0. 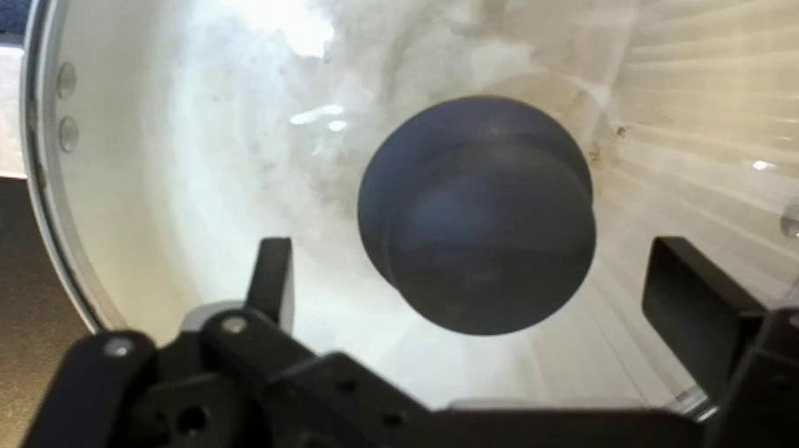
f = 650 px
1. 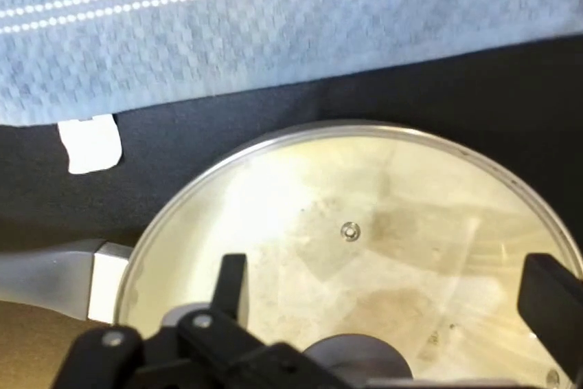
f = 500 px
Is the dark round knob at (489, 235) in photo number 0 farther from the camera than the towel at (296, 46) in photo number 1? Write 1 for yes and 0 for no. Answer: 0
